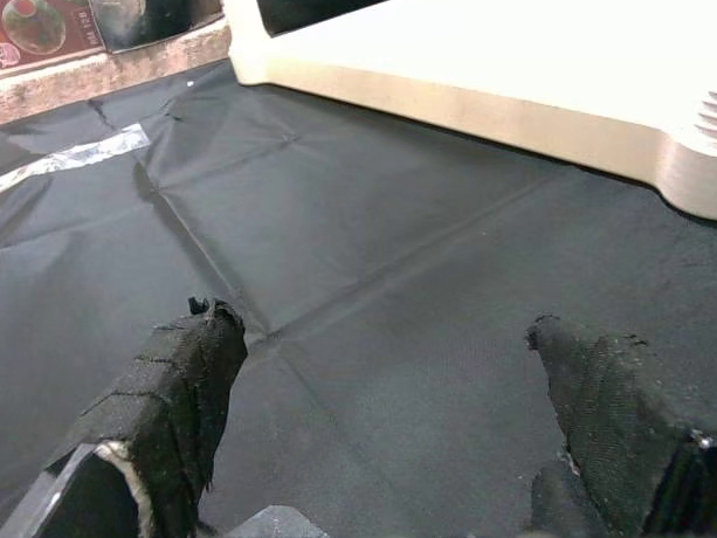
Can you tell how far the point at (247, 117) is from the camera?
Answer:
about 44.8 cm
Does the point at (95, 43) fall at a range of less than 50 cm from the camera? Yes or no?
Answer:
no
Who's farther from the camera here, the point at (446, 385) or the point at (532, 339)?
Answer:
the point at (446, 385)
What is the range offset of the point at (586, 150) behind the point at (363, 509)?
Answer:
about 12.5 cm
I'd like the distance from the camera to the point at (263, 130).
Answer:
about 41.3 cm
